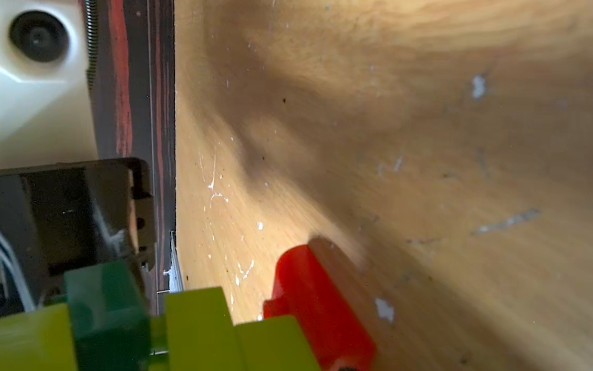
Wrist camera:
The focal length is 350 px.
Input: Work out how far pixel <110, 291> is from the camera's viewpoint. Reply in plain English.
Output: The camera's distance to pixel <110, 291> comes out to 9.4 centimetres.
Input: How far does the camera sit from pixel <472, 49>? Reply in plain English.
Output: Along the camera's viewing axis, pixel <472, 49> is 7.3 centimetres out.
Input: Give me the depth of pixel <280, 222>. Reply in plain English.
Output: Pixel <280, 222> has a depth from the camera of 16.0 centimetres.
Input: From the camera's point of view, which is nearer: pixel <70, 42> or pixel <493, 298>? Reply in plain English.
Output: Weighing pixel <70, 42> against pixel <493, 298> for camera distance, the nearer is pixel <493, 298>.
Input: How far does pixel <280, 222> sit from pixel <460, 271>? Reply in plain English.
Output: distance from pixel <460, 271> to pixel <280, 222> is roughly 9.2 centimetres
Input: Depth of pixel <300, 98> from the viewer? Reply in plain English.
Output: From the look of it, pixel <300, 98> is 13.8 centimetres from the camera.
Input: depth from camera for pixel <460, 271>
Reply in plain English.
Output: In this image, the depth of pixel <460, 271> is roughly 7.7 centimetres.
